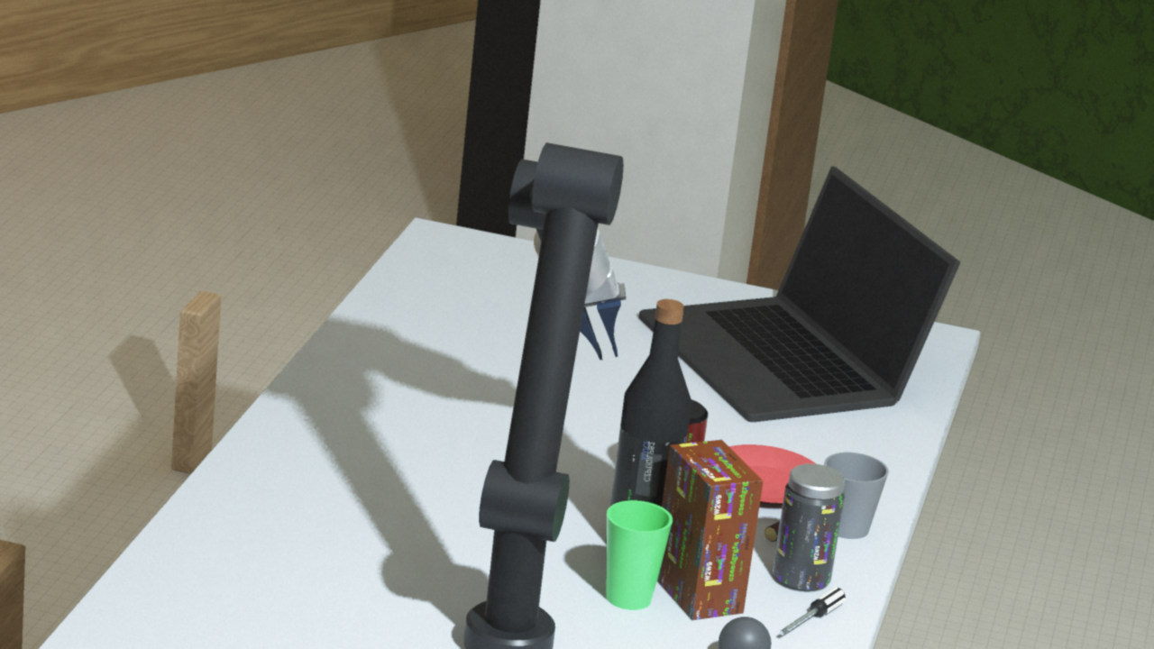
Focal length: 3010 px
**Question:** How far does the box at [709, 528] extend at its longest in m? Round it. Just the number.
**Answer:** 0.2

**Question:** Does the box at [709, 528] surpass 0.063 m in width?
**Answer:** yes

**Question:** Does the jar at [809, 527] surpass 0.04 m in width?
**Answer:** yes

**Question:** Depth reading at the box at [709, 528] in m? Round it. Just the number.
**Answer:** 3.2

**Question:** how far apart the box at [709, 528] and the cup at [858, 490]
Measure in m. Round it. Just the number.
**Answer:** 0.3

